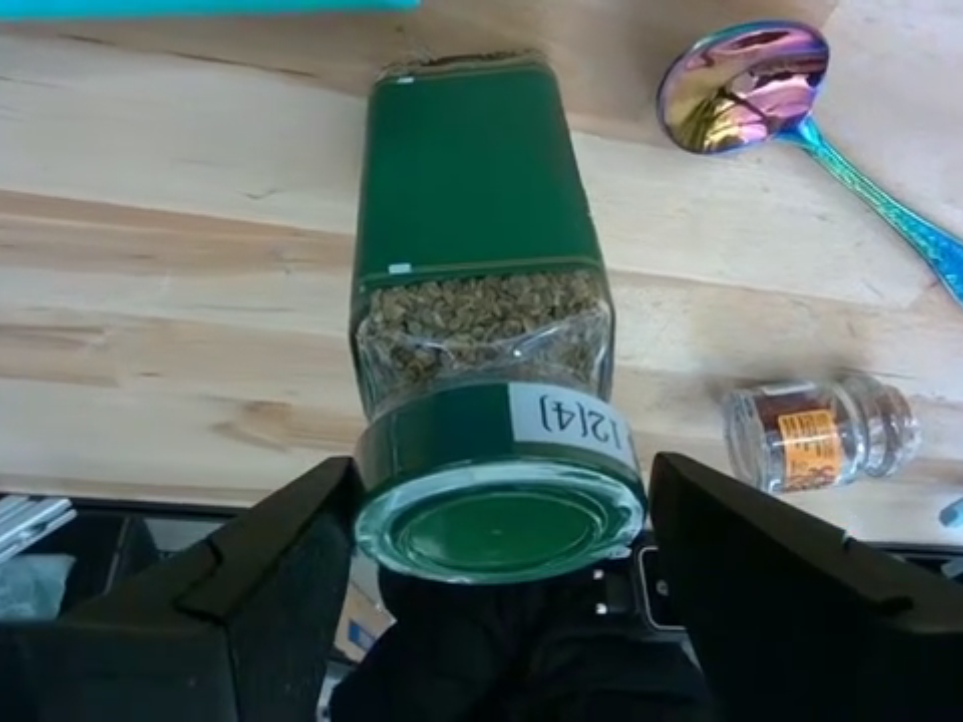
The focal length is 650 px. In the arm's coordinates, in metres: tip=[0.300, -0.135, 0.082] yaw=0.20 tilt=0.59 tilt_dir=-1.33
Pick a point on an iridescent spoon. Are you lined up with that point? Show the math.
Iridescent spoon: pixel (741, 83)
Going straight down, the gripper lands at: (505, 479)
Gap right in the image ≈ 0.056 m
Gap up in the image ≈ 0.023 m
Image right, in the arm's axes = (cos(yaw), sin(yaw)) = (cos(0.20), sin(0.20)) = (0.980, 0.199)
Image up, in the arm's axes = (-sin(yaw), cos(yaw)) = (-0.199, 0.980)
Move = gap right × image right + gap up × image up = 0.056 × (0.980, 0.199) + 0.023 × (-0.199, 0.980) = (0.050, 0.034) m
Target = tip + move = (0.300, -0.135) + (0.050, 0.034) = (0.350, -0.101) m
Length of the move = √(0.050² + 0.034²) = 0.060 m
Lined up (within 0.02 m)? 0.060 ≥ 0.02, so no
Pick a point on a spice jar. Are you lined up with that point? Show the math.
Spice jar: pixel (815, 434)
Going straight down, the gripper lands at: (505, 479)
Gap right in the image ≈ 0.123 m
Gap up in the image ≈ -0.100 m (measured parallel to the ground, though from here the point appears above the landing spot)
Image right, in the arm's axes = (cos(yaw), sin(yaw)) = (cos(0.20), sin(0.20)) = (0.980, 0.199)
Image up, in the arm's axes = (-sin(yaw), cos(yaw)) = (-0.199, 0.980)
Move = gap right × image right + gap up × image up = 0.123 × (0.980, 0.199) + (-0.100) × (-0.199, 0.980) = (0.140, -0.074) m
Target = tip + move = (0.300, -0.135) + (0.140, -0.074) = (0.440, -0.209) m
Length of the move = √(0.140² + (-0.074)²) = 0.158 m
Lined up (within 0.02 m)? 0.158 ≥ 0.02, so no
